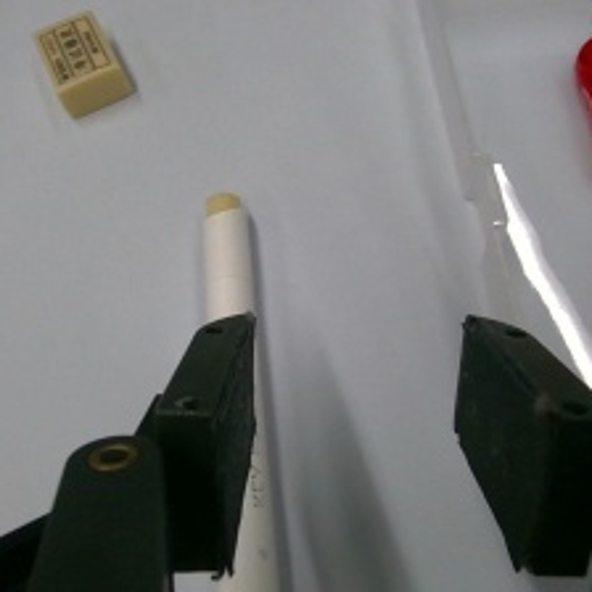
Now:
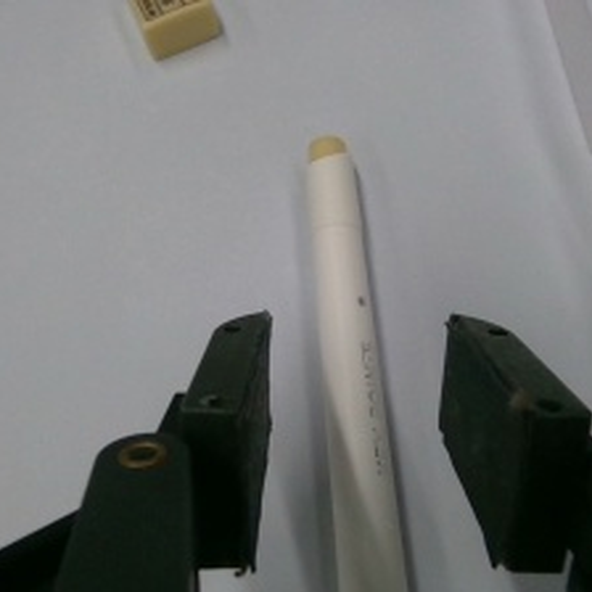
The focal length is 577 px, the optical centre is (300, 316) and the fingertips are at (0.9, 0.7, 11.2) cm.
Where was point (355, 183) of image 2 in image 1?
[248, 237]
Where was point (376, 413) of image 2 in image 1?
[256, 451]
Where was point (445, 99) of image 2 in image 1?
[335, 153]
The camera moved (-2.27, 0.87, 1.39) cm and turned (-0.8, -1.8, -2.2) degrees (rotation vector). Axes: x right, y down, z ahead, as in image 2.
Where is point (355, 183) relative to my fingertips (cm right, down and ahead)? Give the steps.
In image 1: (248, 237)
Lens distortion: small
Corrected for the turn = (248, 237) rotated by (0.8, 1.8, 2.2) degrees = (269, 227)
Disparity in x = 269 - 355 = -86 px
Pixels from centre = 269 - 300 = -31 px
Depth = (focal length * move right - pixels from centre * move ahead) / disparity = (577 * (-2.27) - (-31) * 1.39) / (-86) = (-1309.79 - (-43.09)) / (-86) = -1266.7 / (-86) = 14.7 cm
Right of the camera = (x - centre x) * depth / focal length = (355 - 300) * 14.7 / 577 = 1.4 cm
Down from the camera = (y - centre y) * depth / focal length = (183 - 316) * 14.7 / 577 = -3.4 cm
From the fingertips = (right, down, depth) - fingertips = (1.4, -3.4, 14.7) - (0.9, 0.7, 11.2) = (0.5, -4.1, 3.5) cm
Is that point where the fingertips would close? no
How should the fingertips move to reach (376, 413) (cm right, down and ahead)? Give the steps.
In image 1: (256, 451)
Lens distortion: small
Corrected for the turn = (256, 451) rotated by (0.8, 1.8, 2.2) degrees = (269, 441)
Disparity in x = 269 - 376 = -107 px
Pixels from centre = 269 - 300 = -31 px
Depth = (focal length * move right - pixels from centre * move ahead) / disparity = (577 * (-2.27) - (-31) * 1.39) / (-107) = (-1309.79 - (-43.09)) / (-107) = -1266.7 / (-107) = 11.8 cm
Right of the camera = (x - centre x) * depth / focal length = (376 - 300) * 11.8 / 577 = 1.6 cm
Down from the camera = (y - centre y) * depth / focal length = (413 - 316) * 11.8 / 577 = 2.0 cm
From the fingertips = (right, down, depth) - fingertips = (1.6, 2.0, 11.8) - (0.9, 0.7, 11.2) = (0.7, 1.3, 0.6) cm
Is that point where the fingertips would close? maybe
